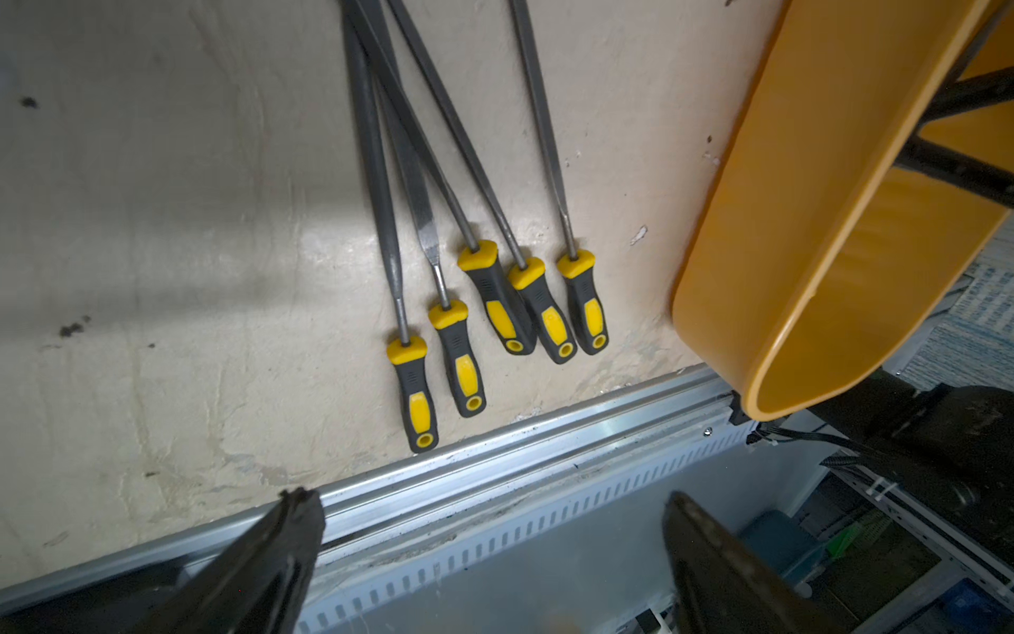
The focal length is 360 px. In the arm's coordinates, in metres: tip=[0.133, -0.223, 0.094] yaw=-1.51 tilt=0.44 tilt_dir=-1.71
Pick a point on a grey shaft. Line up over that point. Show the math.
Grey shaft: at (544, 139)
Going straight down, the gripper lands at: (423, 352)
Offset right in the image ≈ 0.056 m
Offset up in the image ≈ 0.074 m
Image right, in the arm's axes = (cos(yaw), sin(yaw)) = (cos(-1.51), sin(-1.51)) = (0.061, -0.998)
Image up, in the arm's axes = (-sin(yaw), cos(yaw)) = (0.998, 0.061)
Move = offset right × image right + offset up × image up = 0.056 × (0.061, -0.998) + 0.074 × (0.998, 0.061) = (0.077, -0.051) m
Goal = tip + move = (0.133, -0.223) + (0.077, -0.051) = (0.210, -0.274) m
Distance to move = √(0.077² + (-0.051)²) = 0.092 m
Lined up already (within 0.02 m)? 0.092 ≥ 0.02, so no
